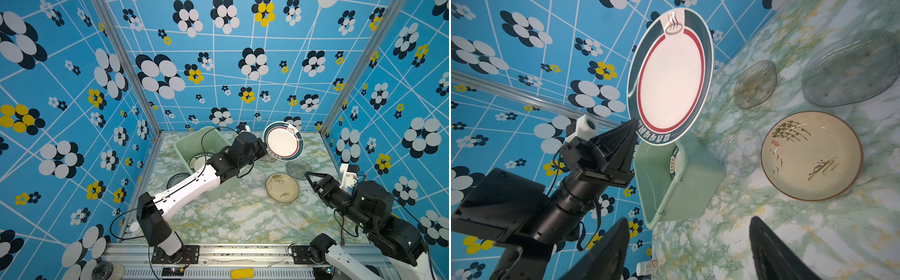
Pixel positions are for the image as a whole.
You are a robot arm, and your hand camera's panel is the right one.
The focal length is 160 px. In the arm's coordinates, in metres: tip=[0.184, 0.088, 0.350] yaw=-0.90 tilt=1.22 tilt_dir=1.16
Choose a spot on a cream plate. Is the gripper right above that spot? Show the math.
Cream plate: pixel (810, 155)
Spot straight below the gripper: (836, 230)
Gap right in the picture ≈ 0.007 m, ignoring height (the point only appears left of the landing spot because of the viewpoint)
Gap up in the picture ≈ 0.134 m
Picture right, in the arm's axes = (cos(yaw), sin(yaw)) = (cos(-0.90), sin(-0.90)) = (0.622, -0.783)
Picture up, in the arm's axes = (-sin(yaw), cos(yaw)) = (0.783, 0.622)
Move = gap right · picture right + gap up · picture up = 0.007 · (0.622, -0.783) + 0.134 · (0.783, 0.622) = (0.109, 0.078) m
New position = tip + move = (0.184, 0.088) + (0.109, 0.078) = (0.293, 0.166) m
Length of the move = √(0.109² + 0.078²) = 0.134 m
Lined up (within 0.02 m)? 0.134 ≥ 0.02, so no
